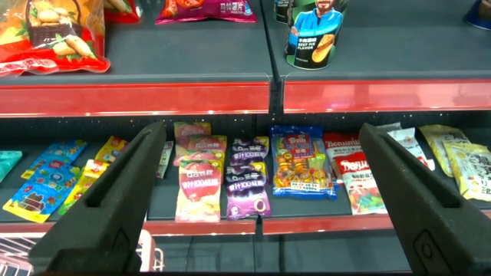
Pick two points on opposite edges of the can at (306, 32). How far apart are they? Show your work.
Real span ~ 5.7 cm
Endpoints: (289, 31), (337, 35)
Apparent span = sqrt((337 - 289)**2 + (35 - 31)**2) = 48 px
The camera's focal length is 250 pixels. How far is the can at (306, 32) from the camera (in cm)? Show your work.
Depth = focal length * real span / apparent span = 250 * 5.7 / 48 = 29.7 cm
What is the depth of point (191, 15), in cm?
42.5
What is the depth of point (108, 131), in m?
0.828
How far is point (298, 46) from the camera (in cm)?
31.7
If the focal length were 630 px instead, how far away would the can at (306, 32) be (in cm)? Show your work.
Depth = focal length * real span / apparent span = 630 * 5.7 / 48 = 74.8 cm
